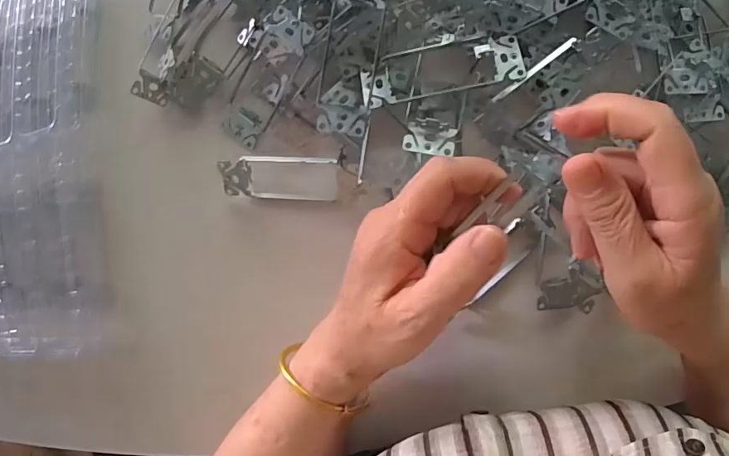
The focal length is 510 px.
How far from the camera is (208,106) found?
1.206 ft

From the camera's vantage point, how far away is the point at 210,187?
0.378 metres

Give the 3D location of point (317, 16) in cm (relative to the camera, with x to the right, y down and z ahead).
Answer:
(-3.8, -15.4, 35.0)

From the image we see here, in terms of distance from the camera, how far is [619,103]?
19.4 cm

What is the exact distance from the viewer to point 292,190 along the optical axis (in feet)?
1.197

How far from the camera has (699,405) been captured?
0.960 feet

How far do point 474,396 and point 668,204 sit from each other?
0.736ft

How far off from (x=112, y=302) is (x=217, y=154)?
0.155 m

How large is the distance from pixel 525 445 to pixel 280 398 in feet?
0.518

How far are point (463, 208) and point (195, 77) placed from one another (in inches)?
8.92

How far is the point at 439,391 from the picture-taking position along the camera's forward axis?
1.195ft

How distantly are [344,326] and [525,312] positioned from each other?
14.6 centimetres

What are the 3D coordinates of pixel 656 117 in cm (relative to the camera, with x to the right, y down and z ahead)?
(12.2, -4.8, 18.6)

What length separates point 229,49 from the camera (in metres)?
0.358

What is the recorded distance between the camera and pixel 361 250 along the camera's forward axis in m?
0.263

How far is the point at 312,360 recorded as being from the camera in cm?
29.9

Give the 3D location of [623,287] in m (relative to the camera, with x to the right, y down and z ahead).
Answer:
(0.117, 0.027, 0.209)
